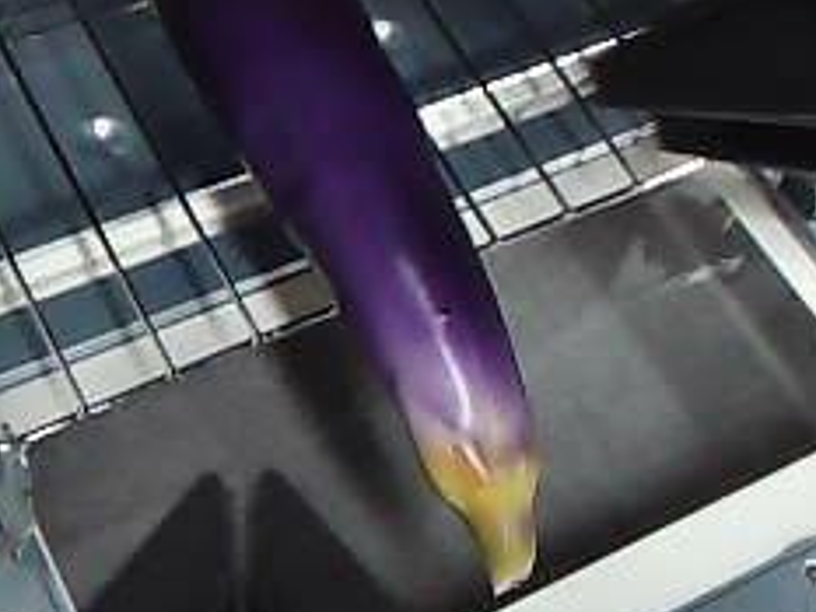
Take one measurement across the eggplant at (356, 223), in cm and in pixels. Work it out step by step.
True size ≈ 3.7 cm
Endpoints: (309, 251), (442, 172)
Size in the image = √((442 - 309)² + (251 - 172)²) = 155 px
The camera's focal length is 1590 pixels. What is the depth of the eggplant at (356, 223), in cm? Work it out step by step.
Depth = focal length × true size / size in the image = 1590 × 3.7 / 155 = 38.0 cm
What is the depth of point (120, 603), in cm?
9.6
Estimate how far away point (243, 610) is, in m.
0.105
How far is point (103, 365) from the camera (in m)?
0.429
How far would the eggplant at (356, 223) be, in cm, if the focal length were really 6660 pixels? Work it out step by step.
Depth = focal length × true size / size in the image = 6660 × 3.7 / 155 = 159.0 cm
